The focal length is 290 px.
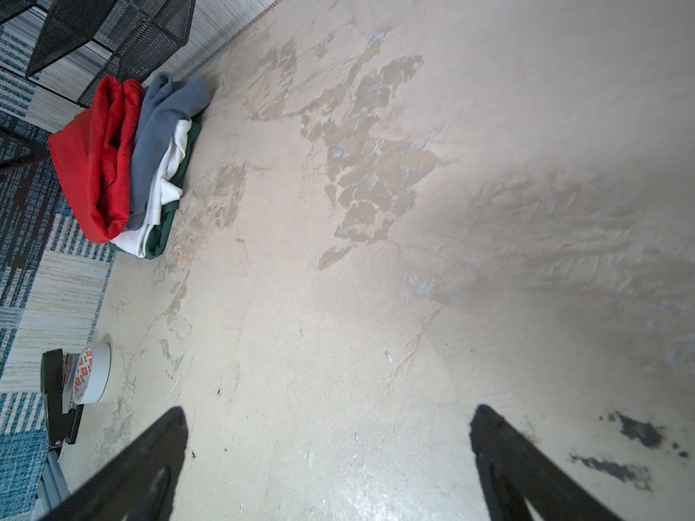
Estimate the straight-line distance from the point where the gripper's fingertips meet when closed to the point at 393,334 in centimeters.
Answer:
10.5

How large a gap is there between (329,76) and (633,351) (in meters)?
0.30

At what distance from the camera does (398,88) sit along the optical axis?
0.773 feet

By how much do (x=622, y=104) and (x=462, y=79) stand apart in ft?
0.29

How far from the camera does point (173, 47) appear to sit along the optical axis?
1.137ft

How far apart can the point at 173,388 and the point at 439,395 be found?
31.3 cm

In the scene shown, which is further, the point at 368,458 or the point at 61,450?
the point at 61,450

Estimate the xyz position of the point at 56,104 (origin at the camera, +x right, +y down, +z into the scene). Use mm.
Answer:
(-588, -295, 547)

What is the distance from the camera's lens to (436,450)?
164 mm

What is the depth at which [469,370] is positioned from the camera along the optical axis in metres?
0.16

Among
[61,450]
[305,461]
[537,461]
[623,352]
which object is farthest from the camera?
[61,450]

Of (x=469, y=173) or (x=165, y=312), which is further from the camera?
(x=165, y=312)

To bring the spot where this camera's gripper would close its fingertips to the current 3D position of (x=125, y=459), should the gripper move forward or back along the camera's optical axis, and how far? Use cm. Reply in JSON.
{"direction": "back", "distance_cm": 2.9}

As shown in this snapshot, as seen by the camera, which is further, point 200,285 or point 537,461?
point 200,285

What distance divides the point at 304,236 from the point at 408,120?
0.12 m

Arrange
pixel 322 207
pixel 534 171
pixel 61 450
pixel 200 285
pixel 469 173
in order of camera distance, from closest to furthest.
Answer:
1. pixel 534 171
2. pixel 469 173
3. pixel 322 207
4. pixel 200 285
5. pixel 61 450

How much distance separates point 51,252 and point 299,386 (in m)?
0.65

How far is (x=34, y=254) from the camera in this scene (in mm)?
524

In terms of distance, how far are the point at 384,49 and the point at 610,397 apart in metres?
0.27

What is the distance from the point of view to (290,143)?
0.996ft

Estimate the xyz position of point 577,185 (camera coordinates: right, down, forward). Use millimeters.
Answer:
(115, -35, 155)

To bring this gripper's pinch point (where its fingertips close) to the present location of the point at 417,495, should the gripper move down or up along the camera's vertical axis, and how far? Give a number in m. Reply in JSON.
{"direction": "down", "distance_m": 0.070}

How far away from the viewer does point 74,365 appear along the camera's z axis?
488 mm

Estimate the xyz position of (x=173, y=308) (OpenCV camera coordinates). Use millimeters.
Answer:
(-233, 60, 375)

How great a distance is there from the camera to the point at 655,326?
12.9 cm

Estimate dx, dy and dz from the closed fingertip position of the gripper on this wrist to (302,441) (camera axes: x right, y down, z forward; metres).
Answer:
(-0.026, 0.074, 0.119)

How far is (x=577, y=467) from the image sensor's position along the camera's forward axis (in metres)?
0.13
